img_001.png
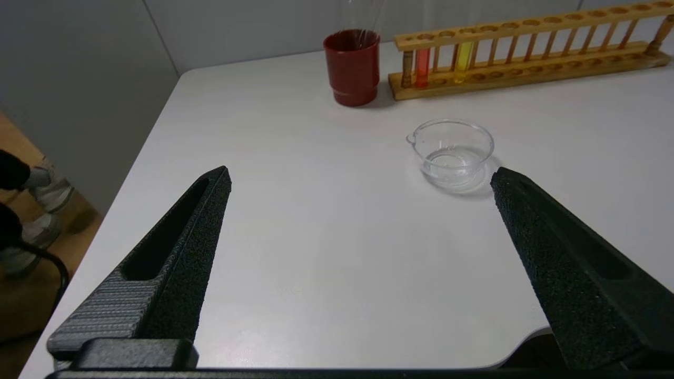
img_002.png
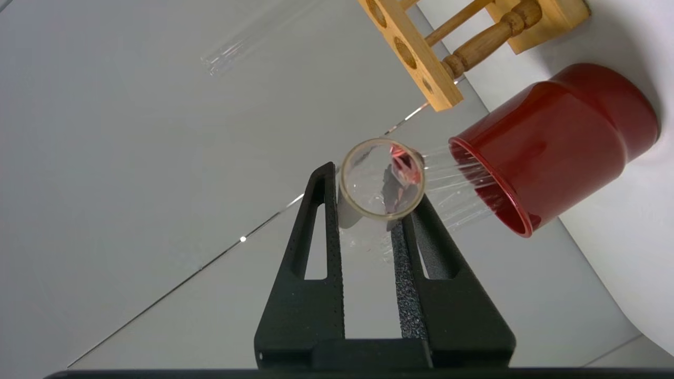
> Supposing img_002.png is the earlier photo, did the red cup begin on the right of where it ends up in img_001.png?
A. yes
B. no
A
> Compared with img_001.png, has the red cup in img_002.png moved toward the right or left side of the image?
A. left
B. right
B
